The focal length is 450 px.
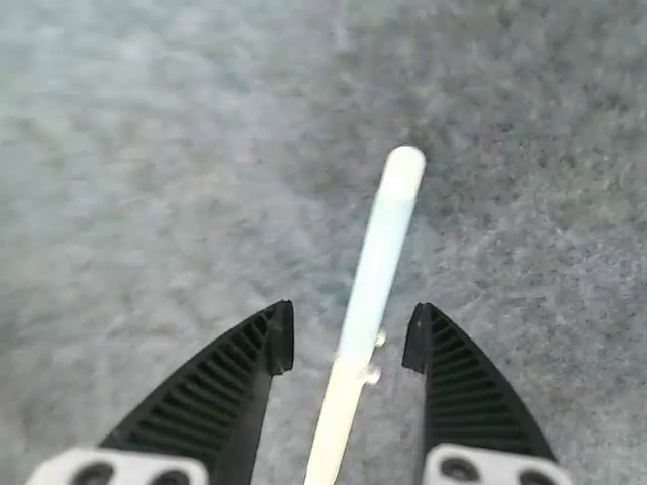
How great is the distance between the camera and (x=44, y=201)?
0.161 metres

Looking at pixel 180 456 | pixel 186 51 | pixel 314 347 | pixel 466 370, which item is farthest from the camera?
pixel 314 347

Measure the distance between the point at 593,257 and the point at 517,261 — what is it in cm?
2.5

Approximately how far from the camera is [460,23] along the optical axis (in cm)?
14.0

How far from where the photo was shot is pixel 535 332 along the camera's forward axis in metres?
0.162

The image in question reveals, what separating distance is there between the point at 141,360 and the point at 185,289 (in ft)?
0.113

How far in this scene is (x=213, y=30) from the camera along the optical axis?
0.144 m

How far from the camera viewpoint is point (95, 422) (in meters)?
0.182

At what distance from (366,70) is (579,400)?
140 mm

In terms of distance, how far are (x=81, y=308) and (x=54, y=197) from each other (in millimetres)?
42

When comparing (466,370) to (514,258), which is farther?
(514,258)

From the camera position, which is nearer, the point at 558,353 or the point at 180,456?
the point at 180,456

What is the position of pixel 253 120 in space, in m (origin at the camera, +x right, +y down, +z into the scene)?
(-0.026, -0.040, 0.150)

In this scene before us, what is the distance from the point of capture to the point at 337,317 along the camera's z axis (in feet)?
0.542

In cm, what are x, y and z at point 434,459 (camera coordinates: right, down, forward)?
(1.6, 3.5, 7.4)

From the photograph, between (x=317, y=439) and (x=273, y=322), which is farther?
(x=317, y=439)

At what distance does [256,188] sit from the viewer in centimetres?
15.5

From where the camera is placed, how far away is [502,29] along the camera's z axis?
140mm

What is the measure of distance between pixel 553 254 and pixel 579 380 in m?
0.049

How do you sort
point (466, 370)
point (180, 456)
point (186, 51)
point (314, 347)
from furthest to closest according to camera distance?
1. point (314, 347)
2. point (186, 51)
3. point (466, 370)
4. point (180, 456)

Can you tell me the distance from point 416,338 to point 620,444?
11.2 centimetres

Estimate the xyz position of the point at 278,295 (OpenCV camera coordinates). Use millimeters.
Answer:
(-20, 19, 164)

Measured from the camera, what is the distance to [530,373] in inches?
6.54
